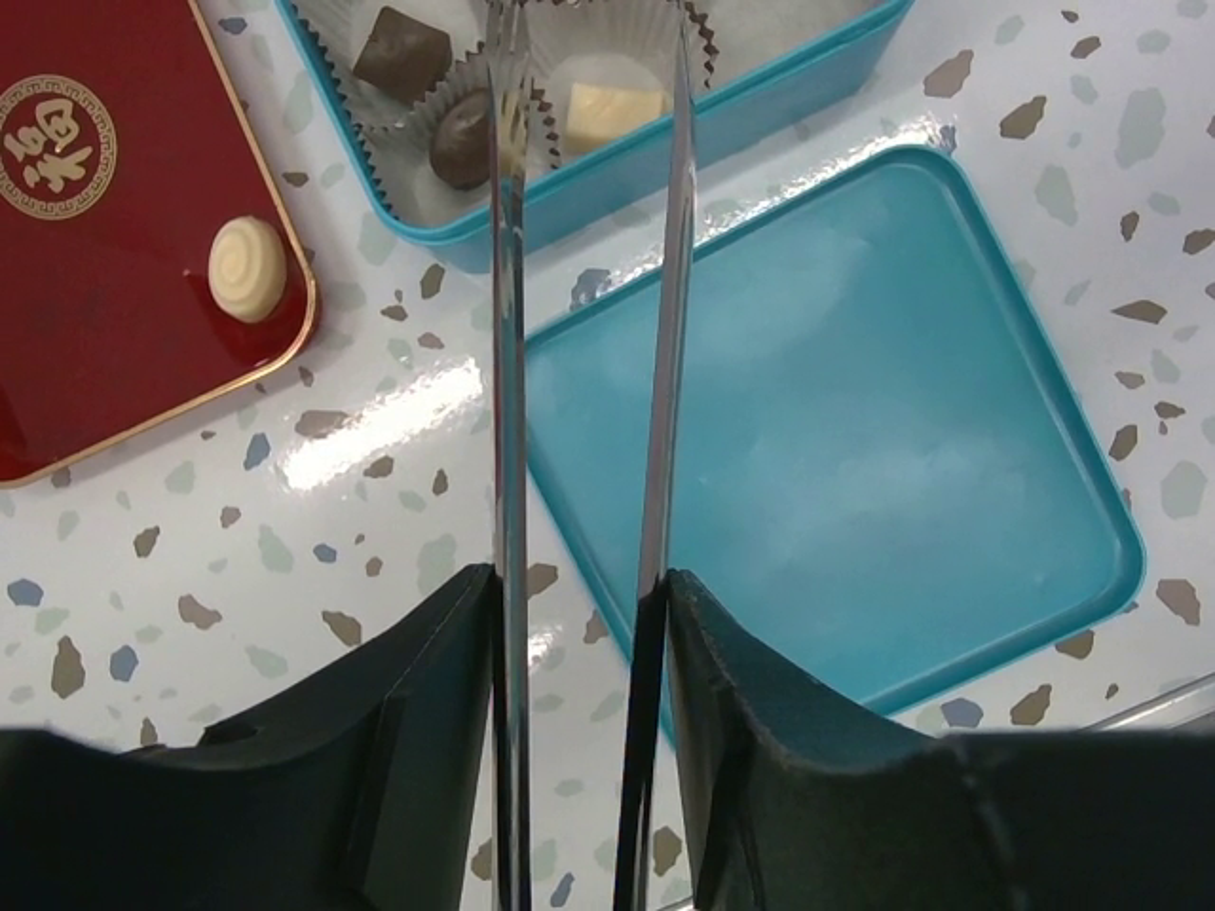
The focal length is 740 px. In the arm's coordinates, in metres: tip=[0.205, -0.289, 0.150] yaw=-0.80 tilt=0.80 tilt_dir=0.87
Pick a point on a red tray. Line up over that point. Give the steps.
Red tray: at (128, 147)
Spot straight below the gripper: (629, 509)
Gap right in the image ≈ -0.197 m
Gap up in the image ≈ 0.141 m
Image right, in the arm's axes = (cos(yaw), sin(yaw)) = (cos(-0.80), sin(-0.80)) = (0.697, -0.717)
Image up, in the arm's axes = (-sin(yaw), cos(yaw)) = (0.717, 0.697)
Move = gap right · image right + gap up · image up = -0.197 · (0.697, -0.717) + 0.141 · (0.717, 0.697) = (-0.036, 0.240) m
New position = tip + move = (0.205, -0.289) + (-0.036, 0.240) = (0.169, -0.049) m
Length of the move = √((-0.036)² + 0.240²) = 0.243 m
Lined up to begin with (within 0.02 m)? 0.243 ≥ 0.02, so no
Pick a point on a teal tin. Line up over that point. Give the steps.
Teal tin: at (828, 67)
Spot straight below the gripper: (629, 509)
Gap right in the image ≈ 0.065 m
Gap up in the image ≈ 0.145 m
Image right, in the arm's axes = (cos(yaw), sin(yaw)) = (cos(-0.80), sin(-0.80)) = (0.697, -0.717)
Image up, in the arm's axes = (-sin(yaw), cos(yaw)) = (0.717, 0.697)
Move = gap right · image right + gap up · image up = 0.065 · (0.697, -0.717) + 0.145 · (0.717, 0.697) = (0.149, 0.054) m
New position = tip + move = (0.205, -0.289) + (0.149, 0.054) = (0.354, -0.235) m
Length of the move = √(0.149² + 0.054²) = 0.158 m
Lined up to begin with (within 0.02 m)? 0.158 ≥ 0.02, so no
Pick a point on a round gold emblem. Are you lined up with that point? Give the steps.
Round gold emblem: at (57, 128)
Spot straight below the gripper: (629, 509)
Gap right in the image ≈ -0.226 m
Gap up in the image ≈ 0.149 m
Image right, in the arm's axes = (cos(yaw), sin(yaw)) = (cos(-0.80), sin(-0.80)) = (0.697, -0.717)
Image up, in the arm's axes = (-sin(yaw), cos(yaw)) = (0.717, 0.697)
Move = gap right · image right + gap up · image up = -0.226 · (0.697, -0.717) + 0.149 · (0.717, 0.697) = (-0.051, 0.266) m
New position = tip + move = (0.205, -0.289) + (-0.051, 0.266) = (0.154, -0.023) m
Length of the move = √((-0.051)² + 0.266²) = 0.271 m
Lined up (within 0.02 m)? 0.271 ≥ 0.02, so no
